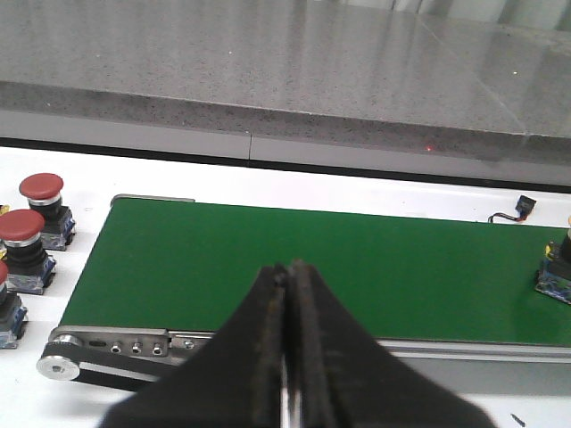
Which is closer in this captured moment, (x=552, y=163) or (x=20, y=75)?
(x=20, y=75)

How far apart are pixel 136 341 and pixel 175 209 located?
14.3cm

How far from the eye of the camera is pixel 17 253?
0.38 metres

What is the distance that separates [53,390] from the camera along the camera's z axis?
1.118 feet

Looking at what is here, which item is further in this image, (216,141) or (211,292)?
(216,141)

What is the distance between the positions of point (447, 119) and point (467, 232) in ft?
0.69

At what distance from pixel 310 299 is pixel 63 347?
263 millimetres

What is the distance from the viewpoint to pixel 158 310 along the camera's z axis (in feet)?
1.08

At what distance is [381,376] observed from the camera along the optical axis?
6.6 centimetres

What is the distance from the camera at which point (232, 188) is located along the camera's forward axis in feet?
1.89

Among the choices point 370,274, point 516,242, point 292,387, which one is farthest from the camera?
point 516,242

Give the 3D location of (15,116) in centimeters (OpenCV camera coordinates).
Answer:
(-34.9, -10.1, 56.9)

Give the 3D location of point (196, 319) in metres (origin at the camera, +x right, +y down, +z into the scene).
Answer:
(-0.066, 0.093, 0.326)

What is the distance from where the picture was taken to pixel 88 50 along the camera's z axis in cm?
64.1

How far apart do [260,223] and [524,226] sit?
28.1 centimetres

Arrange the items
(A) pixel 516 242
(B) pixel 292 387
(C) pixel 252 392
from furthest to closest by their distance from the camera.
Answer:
(A) pixel 516 242 → (B) pixel 292 387 → (C) pixel 252 392

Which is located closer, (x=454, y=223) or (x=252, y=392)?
(x=252, y=392)

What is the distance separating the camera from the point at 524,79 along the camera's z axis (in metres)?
0.78

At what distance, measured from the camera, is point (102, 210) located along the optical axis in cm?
51.1

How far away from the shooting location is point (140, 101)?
1.818ft

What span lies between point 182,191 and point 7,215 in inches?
8.24

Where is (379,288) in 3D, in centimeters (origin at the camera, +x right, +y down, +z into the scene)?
(8.0, 8.1, 37.5)

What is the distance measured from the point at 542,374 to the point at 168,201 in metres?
0.39
